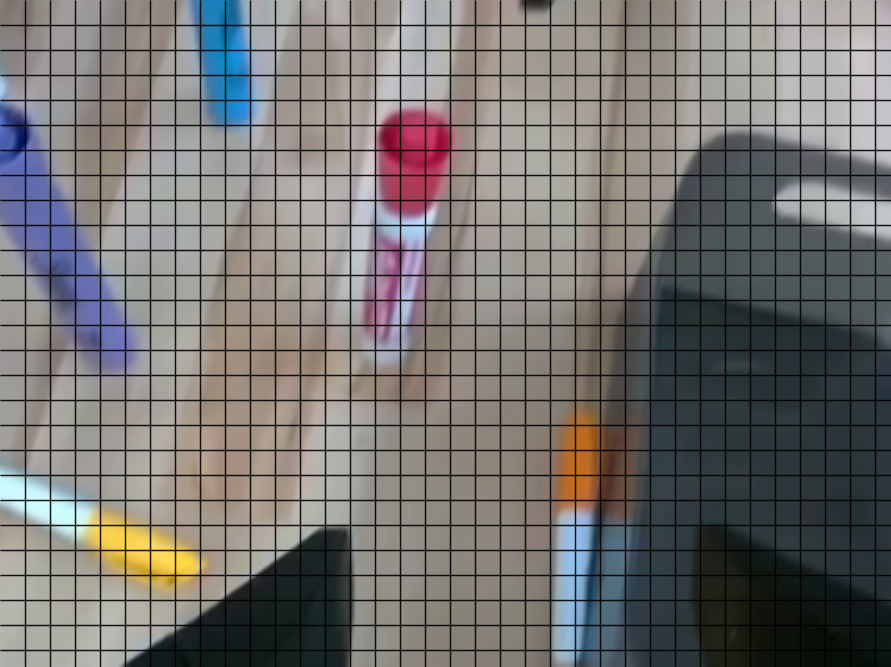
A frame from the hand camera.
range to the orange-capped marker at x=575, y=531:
11.3 inches.
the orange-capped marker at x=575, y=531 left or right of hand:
Right.
